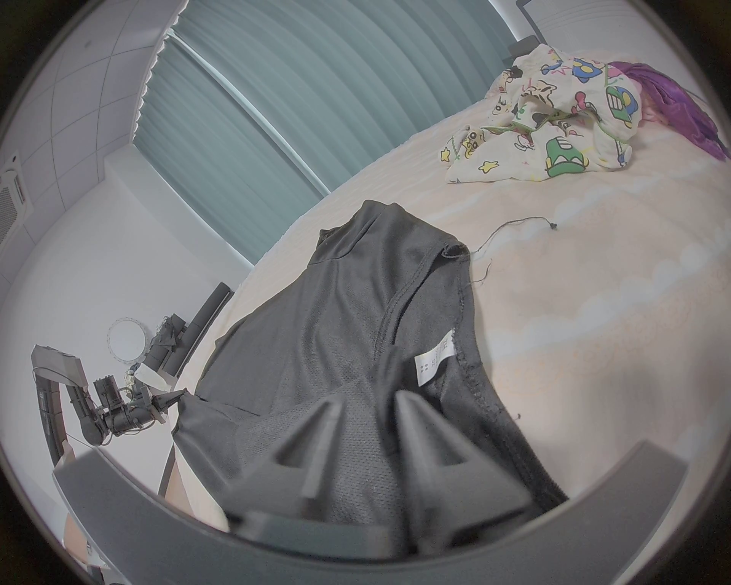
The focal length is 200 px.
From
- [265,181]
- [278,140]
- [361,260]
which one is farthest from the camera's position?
[265,181]

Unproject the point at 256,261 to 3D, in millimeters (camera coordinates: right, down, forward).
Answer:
(-1427, -417, 2377)

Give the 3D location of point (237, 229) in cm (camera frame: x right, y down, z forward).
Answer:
(-148.8, -73.4, 197.9)

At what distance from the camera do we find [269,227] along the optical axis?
1944 mm

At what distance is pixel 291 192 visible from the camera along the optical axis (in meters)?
1.606

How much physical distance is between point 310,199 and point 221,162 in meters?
0.961

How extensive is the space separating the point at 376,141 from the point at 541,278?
1543 millimetres

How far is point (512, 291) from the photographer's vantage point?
0.319ft

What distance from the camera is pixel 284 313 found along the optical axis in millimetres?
277

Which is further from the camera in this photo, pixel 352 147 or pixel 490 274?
pixel 352 147

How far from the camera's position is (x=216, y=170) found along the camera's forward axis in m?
1.417

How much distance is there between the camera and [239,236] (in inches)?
81.19

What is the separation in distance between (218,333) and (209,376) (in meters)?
0.344

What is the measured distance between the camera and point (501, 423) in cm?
6.2

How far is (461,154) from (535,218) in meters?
0.142

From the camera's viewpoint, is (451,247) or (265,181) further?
(265,181)

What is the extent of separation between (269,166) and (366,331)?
6.251ft

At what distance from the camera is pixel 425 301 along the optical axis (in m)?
0.132

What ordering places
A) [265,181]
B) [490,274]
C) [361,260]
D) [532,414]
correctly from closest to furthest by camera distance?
[532,414], [490,274], [361,260], [265,181]

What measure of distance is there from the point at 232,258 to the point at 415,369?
274.2 cm

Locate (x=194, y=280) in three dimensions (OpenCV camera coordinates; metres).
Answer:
(-2.022, -0.146, 1.875)

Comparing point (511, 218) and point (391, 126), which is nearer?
point (511, 218)

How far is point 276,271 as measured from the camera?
559mm
